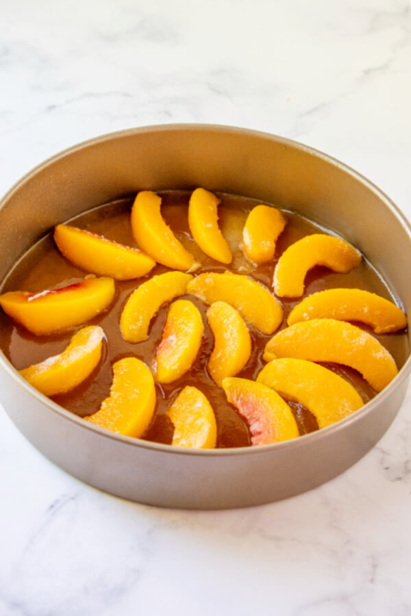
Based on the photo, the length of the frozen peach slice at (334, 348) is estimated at 6.2 cm.
